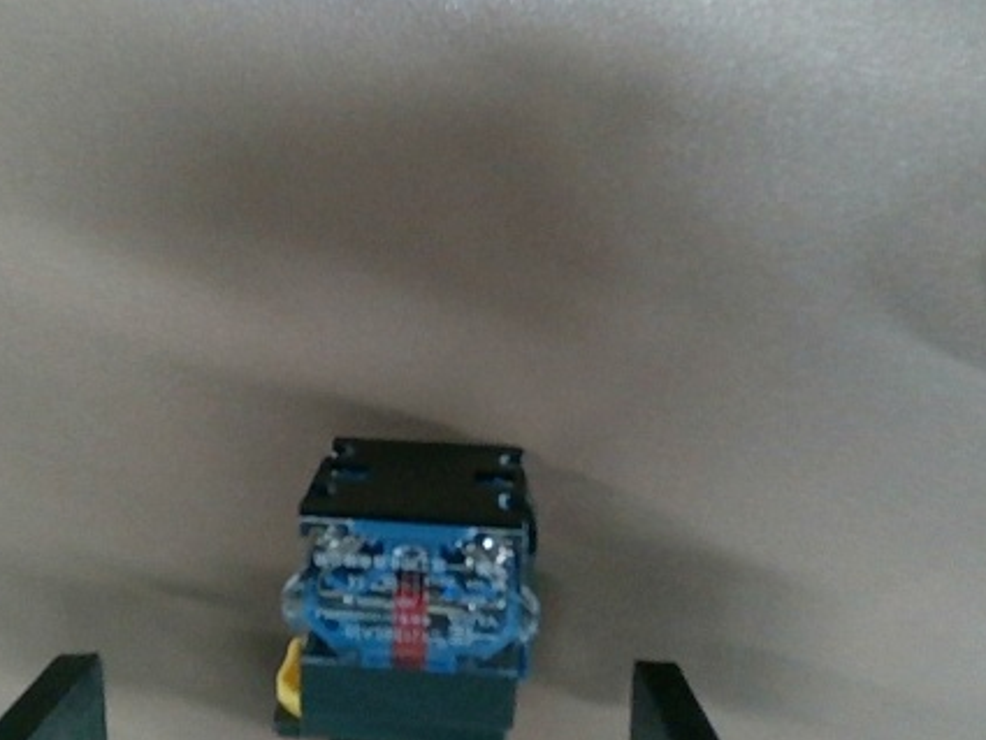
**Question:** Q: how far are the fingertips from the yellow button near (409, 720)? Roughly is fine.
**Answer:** ~0.03m.

